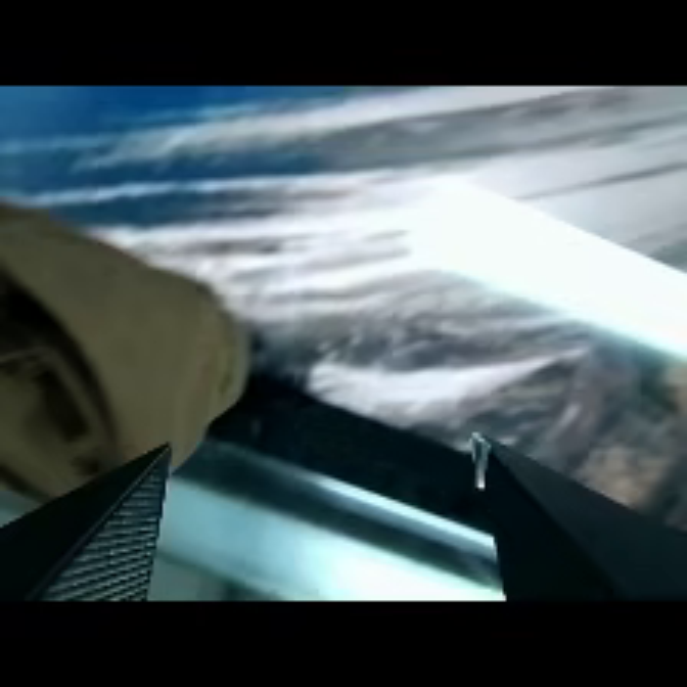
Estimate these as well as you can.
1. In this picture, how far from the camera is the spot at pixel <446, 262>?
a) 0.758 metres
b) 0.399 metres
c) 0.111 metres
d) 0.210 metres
b) 0.399 metres
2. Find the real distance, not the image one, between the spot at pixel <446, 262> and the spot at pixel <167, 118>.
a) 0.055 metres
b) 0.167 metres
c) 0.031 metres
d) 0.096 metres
b) 0.167 metres
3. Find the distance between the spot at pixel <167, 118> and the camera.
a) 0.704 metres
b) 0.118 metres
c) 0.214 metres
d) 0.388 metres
d) 0.388 metres
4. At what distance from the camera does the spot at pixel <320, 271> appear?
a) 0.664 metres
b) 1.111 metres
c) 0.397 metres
c) 0.397 metres
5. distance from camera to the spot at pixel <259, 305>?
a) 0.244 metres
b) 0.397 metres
b) 0.397 metres
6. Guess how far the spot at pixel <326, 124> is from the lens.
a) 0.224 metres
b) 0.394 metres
b) 0.394 metres
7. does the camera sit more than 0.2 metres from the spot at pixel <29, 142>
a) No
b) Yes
b) Yes
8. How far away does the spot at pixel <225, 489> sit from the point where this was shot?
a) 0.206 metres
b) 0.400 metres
b) 0.400 metres
